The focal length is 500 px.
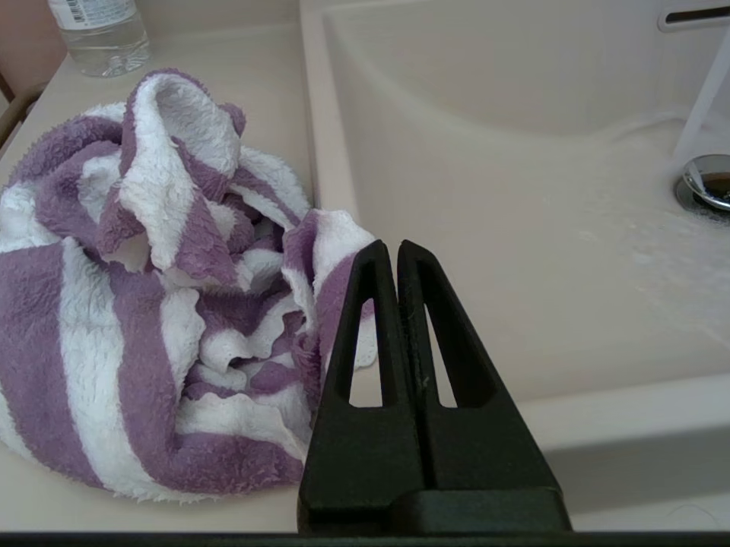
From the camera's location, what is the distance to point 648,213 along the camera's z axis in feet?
1.15

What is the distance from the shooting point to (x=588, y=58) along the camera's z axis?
38.6 cm

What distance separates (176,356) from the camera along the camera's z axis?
172 millimetres

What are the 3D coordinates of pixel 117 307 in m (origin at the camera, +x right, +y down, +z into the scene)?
(-0.106, 0.015, 0.207)

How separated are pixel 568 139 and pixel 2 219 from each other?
0.39 meters

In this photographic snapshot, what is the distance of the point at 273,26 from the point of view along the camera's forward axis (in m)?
0.45

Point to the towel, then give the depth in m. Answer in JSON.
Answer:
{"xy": [150, 303], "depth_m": 0.194}

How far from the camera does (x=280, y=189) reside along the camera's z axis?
0.25m

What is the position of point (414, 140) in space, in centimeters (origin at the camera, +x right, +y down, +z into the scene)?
(3.8, -10.4, 39.0)

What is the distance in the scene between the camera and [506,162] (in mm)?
391

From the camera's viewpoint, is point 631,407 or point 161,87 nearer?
point 631,407

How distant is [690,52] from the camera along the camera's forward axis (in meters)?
0.39

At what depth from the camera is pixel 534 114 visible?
40.7 cm

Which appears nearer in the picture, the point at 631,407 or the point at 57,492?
the point at 631,407

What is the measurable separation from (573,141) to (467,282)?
0.609 ft

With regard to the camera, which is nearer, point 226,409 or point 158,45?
point 226,409

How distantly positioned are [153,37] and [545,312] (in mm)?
413

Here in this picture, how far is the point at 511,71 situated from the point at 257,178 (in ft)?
0.82
